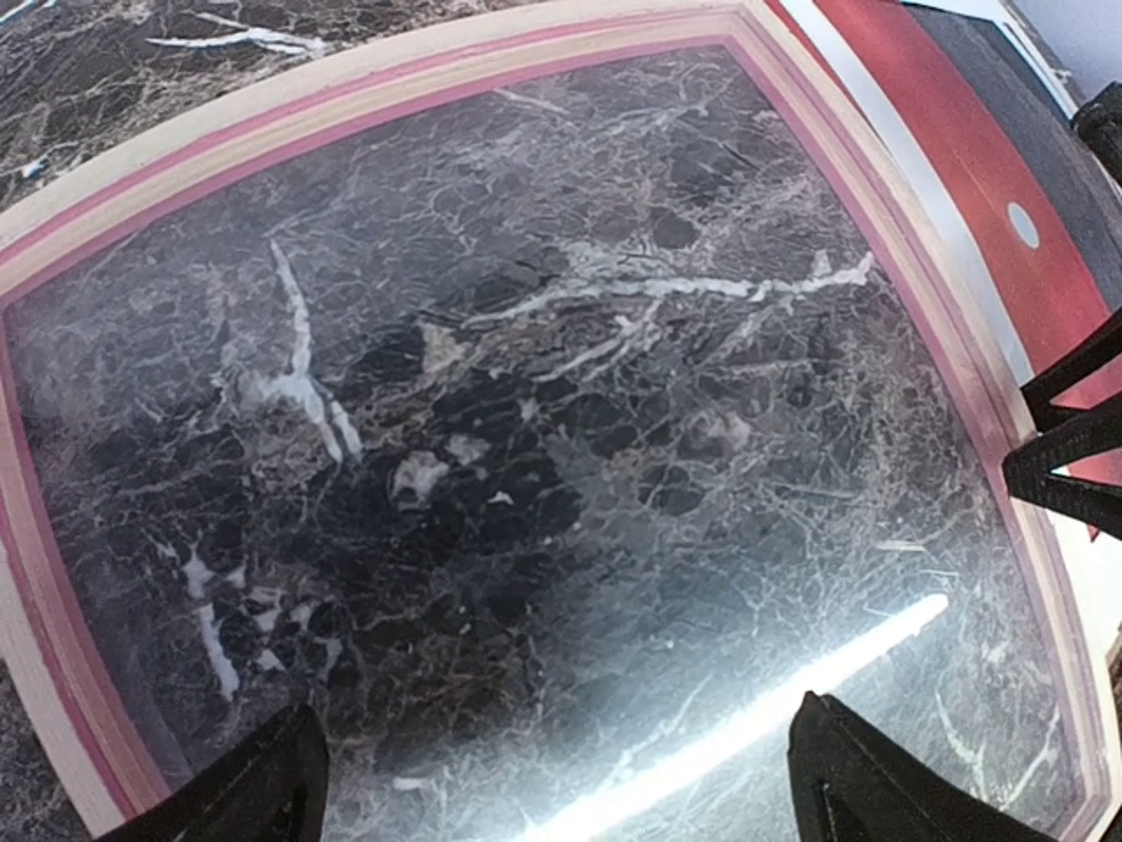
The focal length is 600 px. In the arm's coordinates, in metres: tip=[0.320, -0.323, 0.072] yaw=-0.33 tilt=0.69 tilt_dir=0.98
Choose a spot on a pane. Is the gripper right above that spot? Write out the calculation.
Pane: pixel (663, 463)
Spot straight below the gripper: (514, 684)
Error right in the image ≈ 0.043 m
Error up in the image ≈ 0.060 m
Image right, in the arm's axes = (cos(yaw), sin(yaw)) = (cos(-0.33), sin(-0.33)) = (0.946, -0.324)
Image up, in the arm's axes = (-sin(yaw), cos(yaw)) = (0.324, 0.946)
Move = error right × image right + error up × image up = 0.043 × (0.946, -0.324) + 0.060 × (0.324, 0.946) = (0.060, 0.043) m
Goal = tip + move = (0.320, -0.323) + (0.060, 0.043) = (0.380, -0.280) m
Length of the move = √(0.060² + 0.043²) = 0.074 m
Lined up (within 0.02 m)? 0.074 ≥ 0.02, so no
